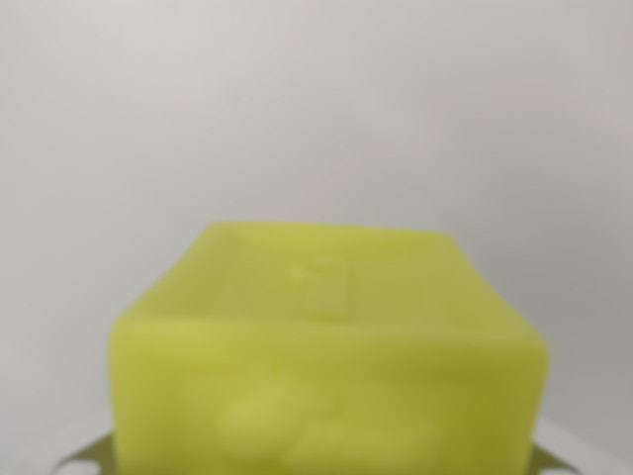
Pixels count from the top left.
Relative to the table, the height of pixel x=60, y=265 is zero millimetres.
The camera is three hundred fifty-four millimetres above the table.
